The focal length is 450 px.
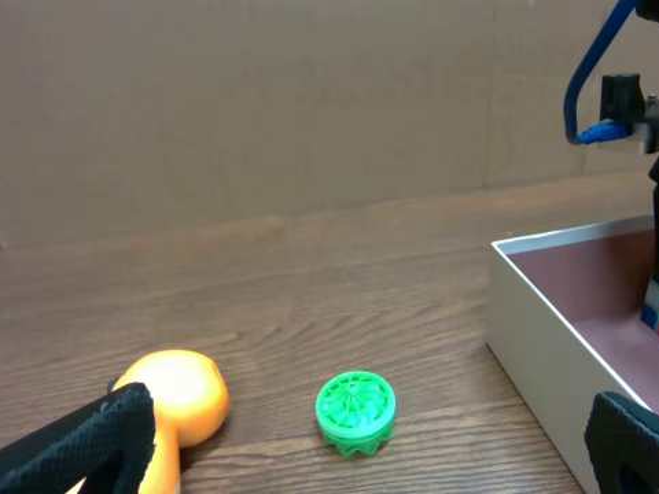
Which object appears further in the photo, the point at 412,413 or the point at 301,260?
the point at 301,260

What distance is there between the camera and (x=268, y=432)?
0.989 ft

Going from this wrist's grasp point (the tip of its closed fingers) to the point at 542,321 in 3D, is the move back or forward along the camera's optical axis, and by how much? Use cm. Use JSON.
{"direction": "forward", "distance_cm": 14.9}

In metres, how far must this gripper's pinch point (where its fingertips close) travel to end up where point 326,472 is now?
0.203

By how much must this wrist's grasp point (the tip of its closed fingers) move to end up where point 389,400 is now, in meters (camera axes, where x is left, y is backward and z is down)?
(-0.029, -0.184, 0.063)

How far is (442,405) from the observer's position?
0.298 meters

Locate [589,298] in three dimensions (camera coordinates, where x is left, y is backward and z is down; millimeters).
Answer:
(-206, -332, 41)

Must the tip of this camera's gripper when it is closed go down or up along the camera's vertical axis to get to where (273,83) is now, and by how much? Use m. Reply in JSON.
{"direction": "up", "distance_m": 0.225}

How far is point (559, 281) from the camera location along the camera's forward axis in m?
0.320

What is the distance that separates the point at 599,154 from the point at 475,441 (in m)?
0.502

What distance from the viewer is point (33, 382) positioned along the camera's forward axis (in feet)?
1.254

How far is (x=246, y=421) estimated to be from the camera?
0.313 meters

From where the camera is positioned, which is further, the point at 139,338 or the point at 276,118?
the point at 276,118

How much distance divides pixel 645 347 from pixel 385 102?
0.385 metres

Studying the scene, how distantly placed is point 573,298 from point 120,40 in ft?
1.696

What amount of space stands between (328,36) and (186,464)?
44.3 centimetres

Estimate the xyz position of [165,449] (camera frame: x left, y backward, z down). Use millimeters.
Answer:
(89, -252, 111)

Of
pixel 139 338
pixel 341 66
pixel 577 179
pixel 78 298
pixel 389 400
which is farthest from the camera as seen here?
pixel 577 179

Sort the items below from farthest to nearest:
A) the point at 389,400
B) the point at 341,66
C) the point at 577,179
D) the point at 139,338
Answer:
1. the point at 577,179
2. the point at 341,66
3. the point at 139,338
4. the point at 389,400

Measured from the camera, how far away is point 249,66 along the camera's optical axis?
1.698 feet

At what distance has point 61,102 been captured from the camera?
0.528m

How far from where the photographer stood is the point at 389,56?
20.44 inches

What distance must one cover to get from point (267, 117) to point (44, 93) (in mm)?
241

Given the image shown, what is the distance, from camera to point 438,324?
37.2cm

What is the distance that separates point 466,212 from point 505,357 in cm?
27.5

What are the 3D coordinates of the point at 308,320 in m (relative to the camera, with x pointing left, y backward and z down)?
(0.018, -0.402, 0.065)

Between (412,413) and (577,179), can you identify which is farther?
(577,179)
